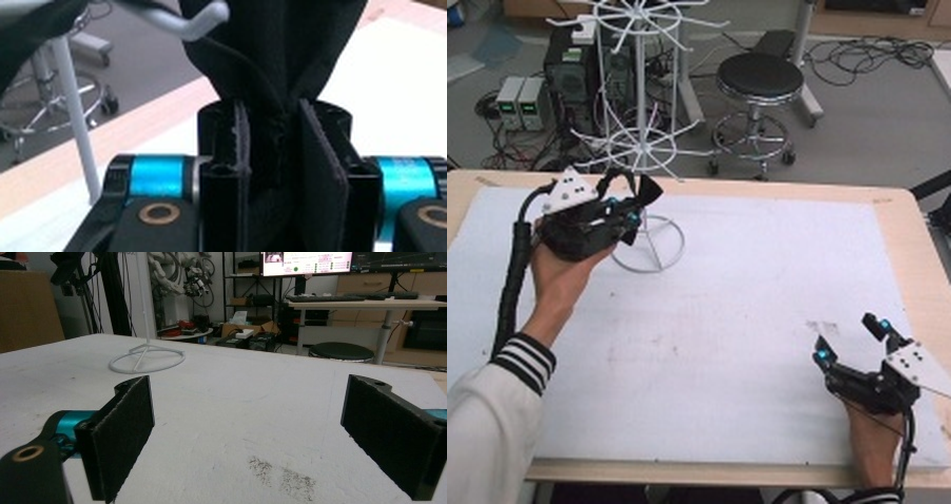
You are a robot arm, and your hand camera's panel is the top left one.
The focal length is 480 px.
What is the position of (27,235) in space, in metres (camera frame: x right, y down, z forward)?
(-0.131, 0.073, 0.319)

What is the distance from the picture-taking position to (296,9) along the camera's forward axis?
0.107 metres

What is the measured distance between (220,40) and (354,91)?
36.6 cm

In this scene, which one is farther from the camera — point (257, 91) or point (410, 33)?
point (410, 33)

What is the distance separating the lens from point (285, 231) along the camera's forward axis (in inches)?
3.75

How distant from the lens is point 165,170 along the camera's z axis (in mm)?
85

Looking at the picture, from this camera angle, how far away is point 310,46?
10.9 cm

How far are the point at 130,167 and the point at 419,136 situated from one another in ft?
1.162

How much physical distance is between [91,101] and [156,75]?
27.7 centimetres

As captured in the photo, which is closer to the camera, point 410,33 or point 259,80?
point 259,80

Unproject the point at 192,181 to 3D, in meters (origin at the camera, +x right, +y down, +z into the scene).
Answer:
(-0.006, 0.010, 0.084)

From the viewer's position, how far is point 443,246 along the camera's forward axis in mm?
64

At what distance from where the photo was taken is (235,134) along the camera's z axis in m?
0.093

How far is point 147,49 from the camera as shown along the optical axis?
1978mm

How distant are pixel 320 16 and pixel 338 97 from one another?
0.341 metres

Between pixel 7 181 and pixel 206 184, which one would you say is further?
pixel 7 181

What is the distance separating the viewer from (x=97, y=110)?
5.281 ft

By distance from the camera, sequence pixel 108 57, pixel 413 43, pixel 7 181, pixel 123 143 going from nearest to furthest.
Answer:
pixel 7 181
pixel 123 143
pixel 413 43
pixel 108 57

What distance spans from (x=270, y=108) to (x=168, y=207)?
3.8 centimetres

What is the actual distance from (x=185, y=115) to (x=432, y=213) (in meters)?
0.379

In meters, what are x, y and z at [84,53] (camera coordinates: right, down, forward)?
(-0.571, -0.297, 1.949)

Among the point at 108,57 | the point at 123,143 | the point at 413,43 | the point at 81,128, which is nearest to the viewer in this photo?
the point at 81,128

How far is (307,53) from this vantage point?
110 mm
